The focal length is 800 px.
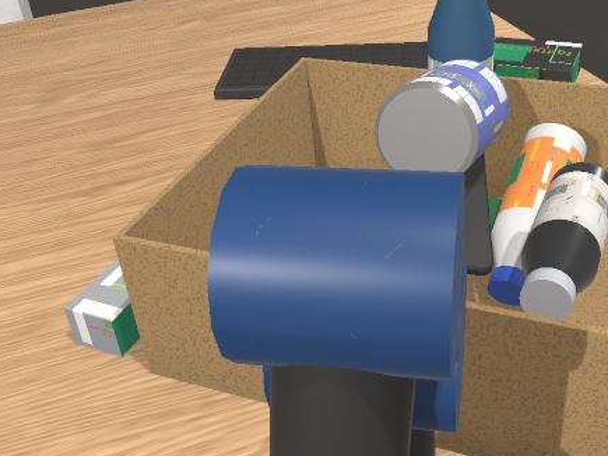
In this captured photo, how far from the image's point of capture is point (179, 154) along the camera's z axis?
86.2 cm

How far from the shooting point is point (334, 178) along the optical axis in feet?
0.77

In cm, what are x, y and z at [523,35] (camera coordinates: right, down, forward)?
(28.9, -25.3, 105.0)

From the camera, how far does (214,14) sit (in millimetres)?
1221

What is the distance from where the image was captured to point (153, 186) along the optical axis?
0.81 meters

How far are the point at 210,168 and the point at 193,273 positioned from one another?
12.6 cm

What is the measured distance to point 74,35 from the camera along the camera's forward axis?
119.6 cm

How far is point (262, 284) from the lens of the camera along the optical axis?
223 millimetres

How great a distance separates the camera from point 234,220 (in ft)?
0.75

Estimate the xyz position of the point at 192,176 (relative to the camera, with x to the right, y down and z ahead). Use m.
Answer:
(-0.081, -0.037, 0.589)

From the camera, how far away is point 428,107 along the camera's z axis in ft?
1.77

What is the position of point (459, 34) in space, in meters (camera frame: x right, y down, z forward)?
(0.135, -0.168, 0.695)

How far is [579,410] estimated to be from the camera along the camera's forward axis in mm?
439

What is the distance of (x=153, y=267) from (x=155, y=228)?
0.04 metres
